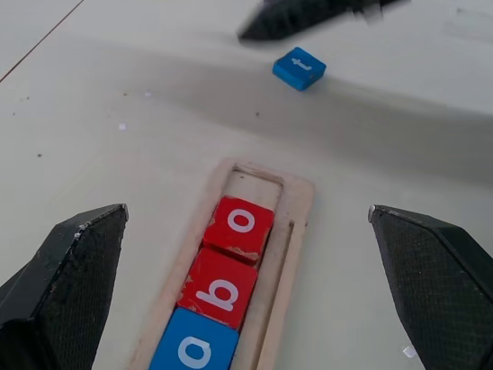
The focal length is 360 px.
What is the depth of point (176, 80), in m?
0.252
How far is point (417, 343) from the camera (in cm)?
7.7
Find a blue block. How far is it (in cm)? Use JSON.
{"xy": [195, 349], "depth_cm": 15.0}
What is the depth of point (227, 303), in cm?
16.2
